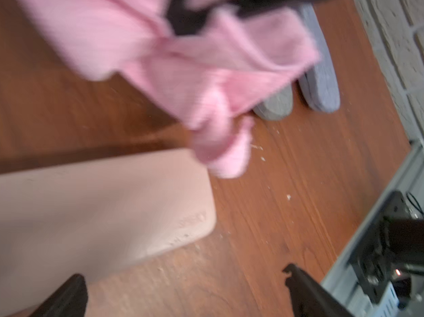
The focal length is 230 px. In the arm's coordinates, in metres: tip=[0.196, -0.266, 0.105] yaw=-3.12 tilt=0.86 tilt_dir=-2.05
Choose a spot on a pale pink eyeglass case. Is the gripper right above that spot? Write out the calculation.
Pale pink eyeglass case: pixel (67, 232)
Where the gripper would land: (141, 248)
Gap right in the image ≈ -0.047 m
Gap up in the image ≈ 0.012 m
Image right, in the arm's axes = (cos(yaw), sin(yaw)) = (cos(-3.12), sin(-3.12)) = (-1.000, -0.022)
Image up, in the arm's axes = (-sin(yaw), cos(yaw)) = (0.022, -1.000)
Move = gap right × image right + gap up × image up = -0.047 × (-1.000, -0.022) + 0.012 × (0.022, -1.000) = (0.047, -0.011) m
Goal = tip + move = (0.196, -0.266) + (0.047, -0.011) = (0.243, -0.277) m
Length of the move = √(0.047² + (-0.011)²) = 0.048 m
Lined up (within 0.02 m)? 0.048 ≥ 0.02, so no
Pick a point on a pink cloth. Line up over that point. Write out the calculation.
Pink cloth: pixel (186, 57)
Where the gripper would land: (141, 248)
Gap right in the image ≈ -0.006 m, ignoring height (the point only appears right of the landing spot because of the viewpoint)
Gap up in the image ≈ 0.092 m
Image right, in the arm's axes = (cos(yaw), sin(yaw)) = (cos(-3.12), sin(-3.12)) = (-1.000, -0.022)
Image up, in the arm's axes = (-sin(yaw), cos(yaw)) = (0.022, -1.000)
Move = gap right × image right + gap up × image up = -0.006 × (-1.000, -0.022) + 0.092 × (0.022, -1.000) = (0.008, -0.092) m
Goal = tip + move = (0.196, -0.266) + (0.008, -0.092) = (0.204, -0.358) m
Length of the move = √(0.008² + (-0.092)²) = 0.092 m
Lined up before moving (within 0.02 m)? 0.092 ≥ 0.02, so no
